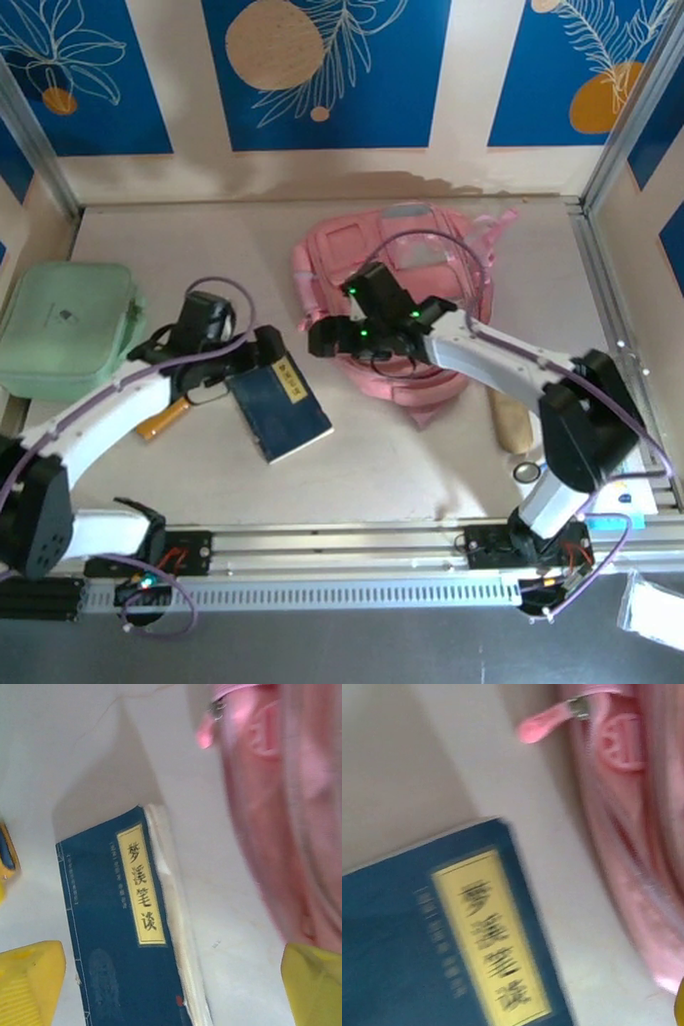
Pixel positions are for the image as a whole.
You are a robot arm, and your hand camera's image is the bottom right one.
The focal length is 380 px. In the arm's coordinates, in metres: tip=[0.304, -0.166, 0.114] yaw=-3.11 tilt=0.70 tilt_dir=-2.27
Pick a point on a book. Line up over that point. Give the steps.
Book: pixel (399, 996)
Where the gripper would land: (385, 940)
Error right in the image ≈ 0.006 m
Error up in the image ≈ -0.025 m
Image right, in the arm's axes = (cos(yaw), sin(yaw)) = (cos(-3.11), sin(-3.11)) = (-1.000, -0.032)
Image up, in the arm's axes = (-sin(yaw), cos(yaw)) = (0.032, -1.000)
Move = error right × image right + error up × image up = 0.006 × (-1.000, -0.032) + (-0.025) × (0.032, -1.000) = (-0.007, 0.025) m
New position = tip + move = (0.304, -0.166) + (-0.007, 0.025) = (0.297, -0.141) m
Distance to move = √((-0.007)² + 0.025²) = 0.026 m
Already lined up (within 0.02 m)? 0.026 ≥ 0.02, so no
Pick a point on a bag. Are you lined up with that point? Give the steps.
Bag: pixel (680, 796)
Where the gripper would land: (385, 940)
Error right in the image ≈ 0.158 m
Error up in the image ≈ 0.071 m
Image right, in the arm's axes = (cos(yaw), sin(yaw)) = (cos(-3.11), sin(-3.11)) = (-1.000, -0.032)
Image up, in the arm's axes = (-sin(yaw), cos(yaw)) = (0.032, -1.000)
Move = error right × image right + error up × image up = 0.158 × (-1.000, -0.032) + 0.071 × (0.032, -1.000) = (-0.156, -0.076) m
New position = tip + move = (0.304, -0.166) + (-0.156, -0.076) = (0.148, -0.242) m
Distance to move = √((-0.156)² + (-0.076)²) = 0.174 m
Lined up (within 0.02 m)? 0.174 ≥ 0.02, so no
